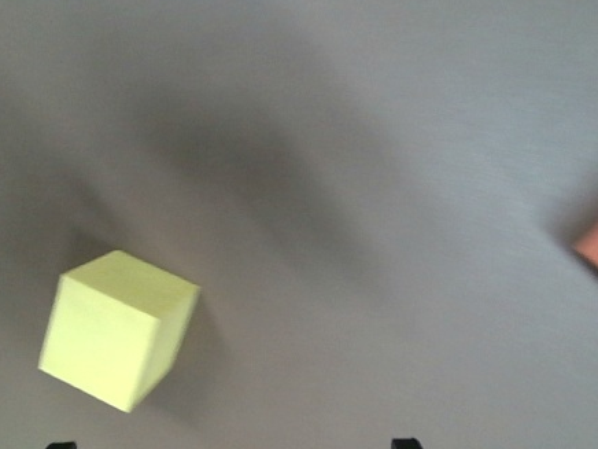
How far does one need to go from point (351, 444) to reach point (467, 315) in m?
0.110

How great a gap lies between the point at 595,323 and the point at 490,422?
8.2 centimetres

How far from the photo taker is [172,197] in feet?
1.069

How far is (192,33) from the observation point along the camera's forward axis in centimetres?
30.6

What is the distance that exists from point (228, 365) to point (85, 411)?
0.119 m

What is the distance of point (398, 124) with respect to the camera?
0.294 m

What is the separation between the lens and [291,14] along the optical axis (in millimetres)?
295

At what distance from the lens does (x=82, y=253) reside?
1.129 feet

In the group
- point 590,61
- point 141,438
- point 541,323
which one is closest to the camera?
point 590,61

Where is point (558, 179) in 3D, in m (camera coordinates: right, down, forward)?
(0.135, -0.023, 0.285)

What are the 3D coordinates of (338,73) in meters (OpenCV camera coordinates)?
(0.021, -0.082, 0.296)

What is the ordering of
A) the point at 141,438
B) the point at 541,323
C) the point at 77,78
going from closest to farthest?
the point at 541,323 → the point at 77,78 → the point at 141,438

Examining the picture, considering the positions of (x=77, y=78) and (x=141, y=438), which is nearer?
(x=77, y=78)

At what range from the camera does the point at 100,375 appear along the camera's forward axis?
289 millimetres

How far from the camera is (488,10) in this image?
0.911ft

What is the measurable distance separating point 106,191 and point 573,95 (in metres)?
0.271

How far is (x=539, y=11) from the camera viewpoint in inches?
10.78

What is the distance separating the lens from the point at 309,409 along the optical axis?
1.091 ft

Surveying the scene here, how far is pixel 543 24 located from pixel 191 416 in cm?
31.0

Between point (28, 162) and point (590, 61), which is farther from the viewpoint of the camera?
point (28, 162)

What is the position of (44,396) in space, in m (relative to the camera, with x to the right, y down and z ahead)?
(-0.186, 0.125, 0.371)

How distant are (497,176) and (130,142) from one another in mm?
213
